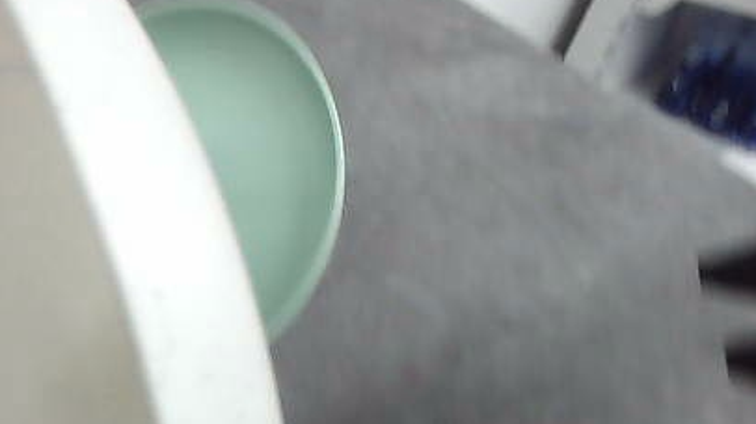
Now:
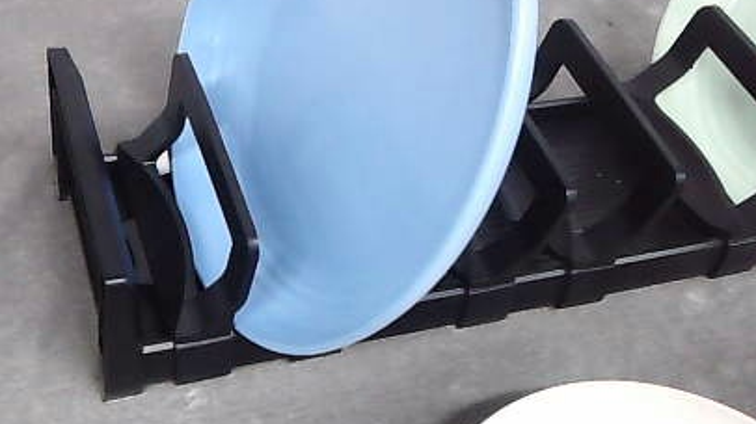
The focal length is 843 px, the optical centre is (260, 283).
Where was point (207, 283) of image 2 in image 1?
out of view
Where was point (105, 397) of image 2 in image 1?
out of view
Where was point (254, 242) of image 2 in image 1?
out of view
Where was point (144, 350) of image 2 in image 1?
out of view
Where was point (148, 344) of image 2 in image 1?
out of view
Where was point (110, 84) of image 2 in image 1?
out of view
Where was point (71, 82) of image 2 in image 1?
out of view
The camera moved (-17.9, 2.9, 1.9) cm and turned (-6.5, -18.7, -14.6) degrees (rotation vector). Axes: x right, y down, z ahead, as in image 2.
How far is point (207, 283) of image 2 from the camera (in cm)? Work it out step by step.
Same point in image 1: out of view, so can't triangulate
Estimated depth ≈ 35.7 cm
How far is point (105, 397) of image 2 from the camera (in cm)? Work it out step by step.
Same point in image 1: out of view, so can't triangulate
Estimated depth ≈ 33.9 cm
